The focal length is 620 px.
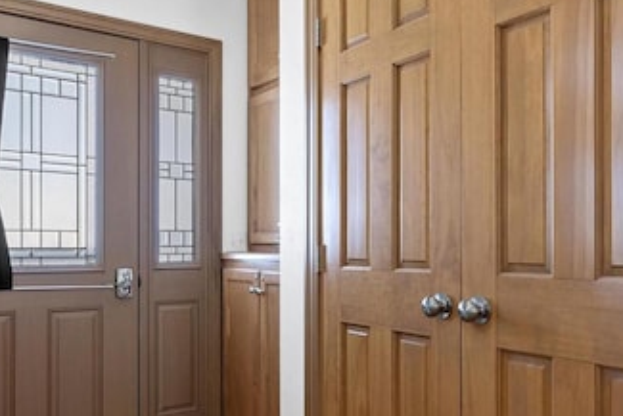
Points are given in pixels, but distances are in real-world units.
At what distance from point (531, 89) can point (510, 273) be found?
0.43 meters

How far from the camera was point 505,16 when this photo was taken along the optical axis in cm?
151

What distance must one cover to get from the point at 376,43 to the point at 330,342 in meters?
0.97

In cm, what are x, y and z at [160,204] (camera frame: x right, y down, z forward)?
(-74, -1, 303)

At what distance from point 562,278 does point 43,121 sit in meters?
2.30

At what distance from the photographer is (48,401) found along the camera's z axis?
2661mm

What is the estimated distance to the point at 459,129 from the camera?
1616 mm

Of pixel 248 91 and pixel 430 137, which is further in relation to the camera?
pixel 248 91

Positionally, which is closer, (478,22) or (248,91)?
(478,22)

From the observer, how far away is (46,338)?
2677 millimetres

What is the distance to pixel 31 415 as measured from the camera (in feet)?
8.59

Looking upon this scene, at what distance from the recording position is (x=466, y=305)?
1539 millimetres

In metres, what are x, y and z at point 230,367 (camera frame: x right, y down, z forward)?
(-0.41, 0.81, 3.07)

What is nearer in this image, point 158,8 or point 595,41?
point 595,41

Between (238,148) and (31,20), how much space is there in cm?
111

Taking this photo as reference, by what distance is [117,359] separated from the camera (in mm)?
2844

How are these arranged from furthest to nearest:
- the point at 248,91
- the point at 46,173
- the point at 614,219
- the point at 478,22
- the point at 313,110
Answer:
1. the point at 248,91
2. the point at 46,173
3. the point at 313,110
4. the point at 478,22
5. the point at 614,219

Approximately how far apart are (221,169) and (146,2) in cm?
87

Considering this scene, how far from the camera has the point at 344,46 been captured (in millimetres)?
2057

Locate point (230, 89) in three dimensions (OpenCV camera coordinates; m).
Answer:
(-0.42, -0.62, 3.26)

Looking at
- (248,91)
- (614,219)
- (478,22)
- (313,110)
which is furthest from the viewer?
(248,91)

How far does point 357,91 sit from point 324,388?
39.0 inches

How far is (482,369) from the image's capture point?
152 centimetres
